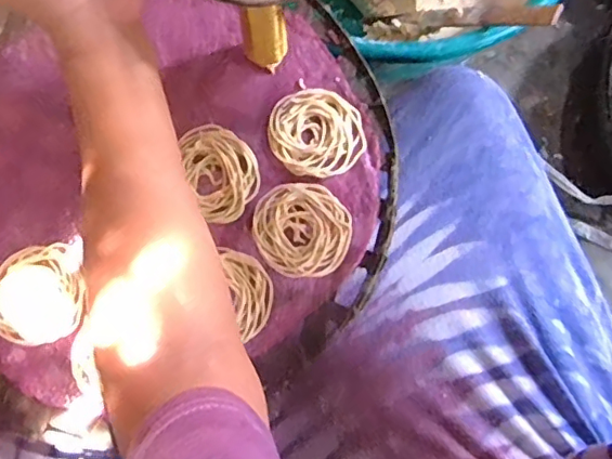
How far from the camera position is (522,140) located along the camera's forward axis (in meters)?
0.551

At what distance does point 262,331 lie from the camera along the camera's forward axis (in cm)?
44.4

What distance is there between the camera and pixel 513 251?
20.10 inches

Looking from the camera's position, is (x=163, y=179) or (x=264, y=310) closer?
(x=163, y=179)

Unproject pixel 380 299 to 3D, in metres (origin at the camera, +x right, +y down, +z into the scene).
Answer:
(0.061, 0.057, 0.497)

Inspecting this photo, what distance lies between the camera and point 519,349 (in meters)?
0.476

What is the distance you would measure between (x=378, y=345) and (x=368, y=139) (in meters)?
0.164

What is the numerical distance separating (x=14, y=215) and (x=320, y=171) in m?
0.235

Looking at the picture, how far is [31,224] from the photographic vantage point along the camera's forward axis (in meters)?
0.462

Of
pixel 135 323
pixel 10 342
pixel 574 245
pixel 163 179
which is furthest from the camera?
pixel 574 245

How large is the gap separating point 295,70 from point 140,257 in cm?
22.5

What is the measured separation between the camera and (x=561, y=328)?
1.629 feet

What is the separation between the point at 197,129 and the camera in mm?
477

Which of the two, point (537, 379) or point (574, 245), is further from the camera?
point (574, 245)

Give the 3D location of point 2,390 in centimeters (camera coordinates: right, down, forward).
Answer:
(-21.5, 11.4, 43.0)

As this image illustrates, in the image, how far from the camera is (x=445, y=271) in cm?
50.4

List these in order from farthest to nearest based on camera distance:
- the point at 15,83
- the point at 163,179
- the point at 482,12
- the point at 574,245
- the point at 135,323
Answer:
the point at 482,12 > the point at 574,245 > the point at 15,83 > the point at 163,179 > the point at 135,323

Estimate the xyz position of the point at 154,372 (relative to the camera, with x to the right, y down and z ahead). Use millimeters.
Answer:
(-80, 76, 322)

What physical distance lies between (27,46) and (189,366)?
32.0cm

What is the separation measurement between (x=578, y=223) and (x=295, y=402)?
393 mm

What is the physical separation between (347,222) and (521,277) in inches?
6.22

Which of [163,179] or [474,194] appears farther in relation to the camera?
[474,194]

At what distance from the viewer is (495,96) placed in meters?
0.558
